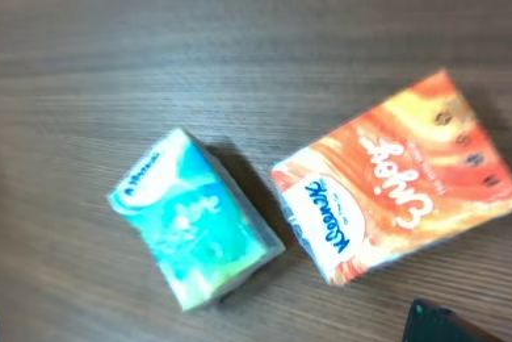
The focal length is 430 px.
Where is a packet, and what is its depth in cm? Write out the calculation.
Pixel: (403, 178)
Endpoints: (298, 235), (486, 135)
Span in the image = sqrt((486 - 298)^2 + (235 - 135)^2) = 213 px
Actual span ≈ 7.3 cm
Distance = focal length * actual span / span in the image = 430 * 7.3 / 213 = 14.7 cm
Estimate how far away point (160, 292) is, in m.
0.230
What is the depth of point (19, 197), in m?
0.298
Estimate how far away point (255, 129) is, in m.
0.213
